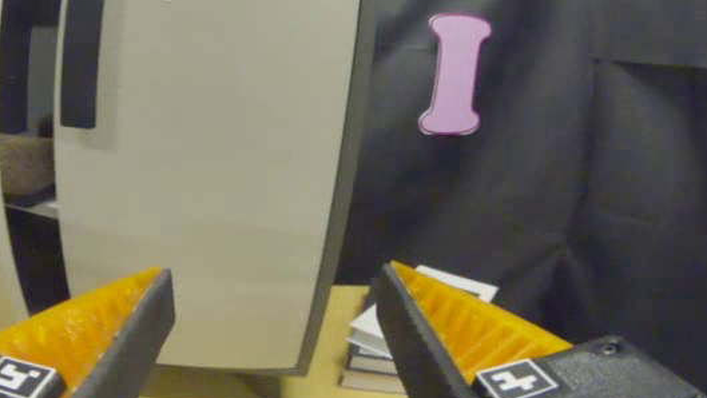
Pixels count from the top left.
pixel (78, 341)/pixel (528, 310) closer to camera ... pixel (78, 341)
farther one between pixel (131, 207) and pixel (432, 135) ... pixel (432, 135)
estimated depth of pixel (126, 289) ... 0.129 m
shallower of pixel (348, 35) and pixel (595, 22) ... pixel (348, 35)
